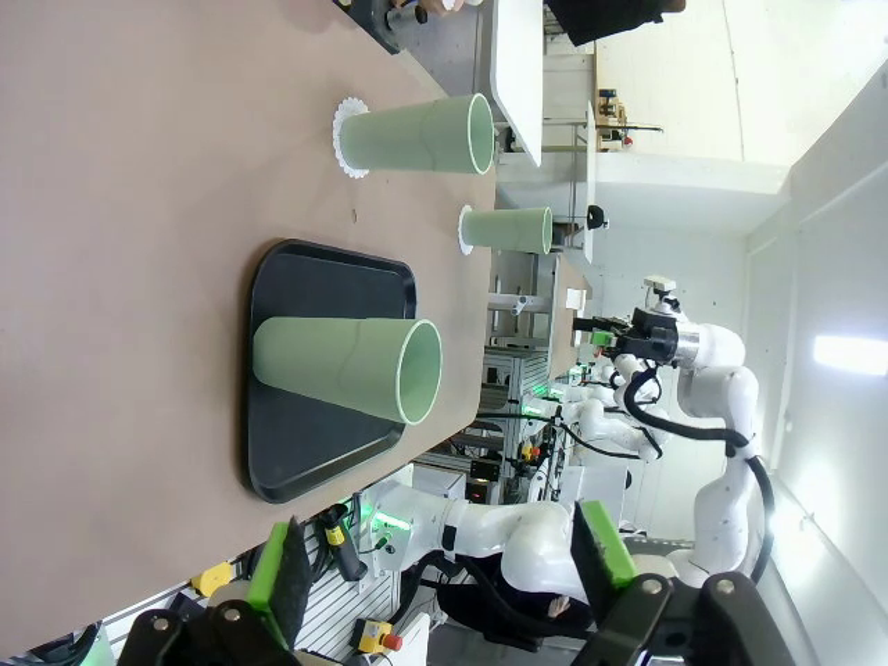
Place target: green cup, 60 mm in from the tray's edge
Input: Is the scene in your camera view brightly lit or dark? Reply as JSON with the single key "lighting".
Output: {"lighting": "bright"}
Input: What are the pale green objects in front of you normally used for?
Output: Holding drinks
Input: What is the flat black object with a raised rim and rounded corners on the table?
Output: A serving tray
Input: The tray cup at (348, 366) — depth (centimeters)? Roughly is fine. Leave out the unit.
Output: 38
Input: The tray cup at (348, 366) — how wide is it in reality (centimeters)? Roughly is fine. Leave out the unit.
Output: 7
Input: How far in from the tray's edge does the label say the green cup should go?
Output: 60 mm
